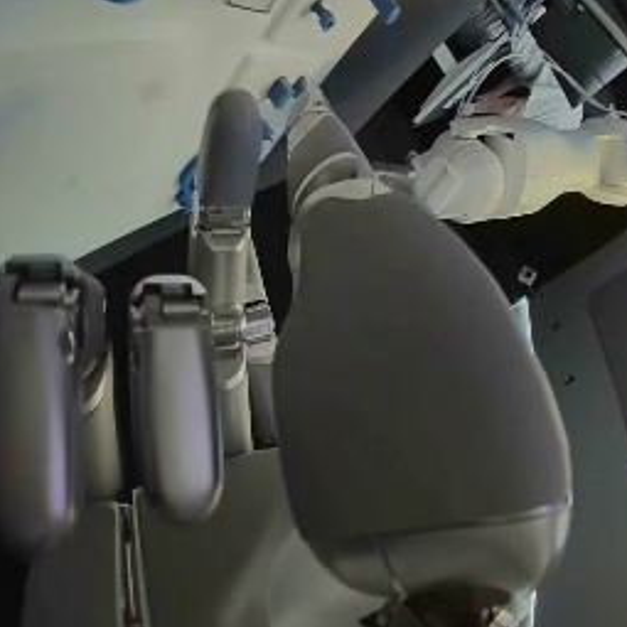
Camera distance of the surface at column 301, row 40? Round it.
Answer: About 25 cm
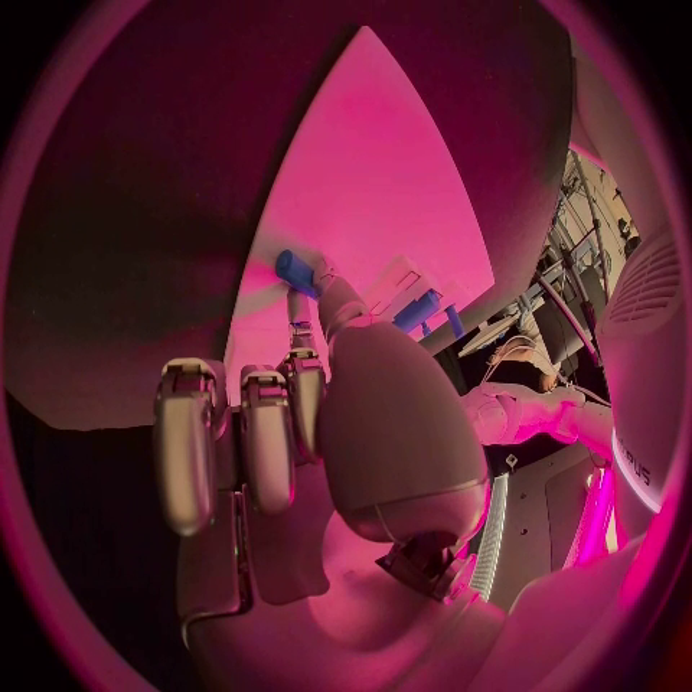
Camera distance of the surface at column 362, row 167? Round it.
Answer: About 8 cm
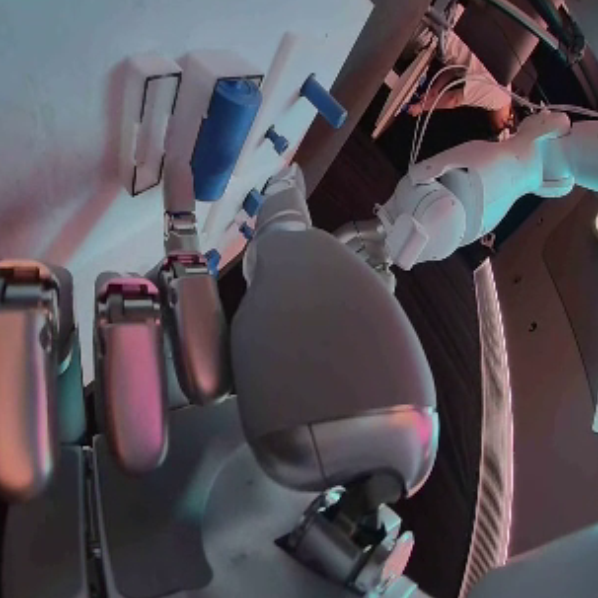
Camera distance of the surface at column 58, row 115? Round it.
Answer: About 6 cm
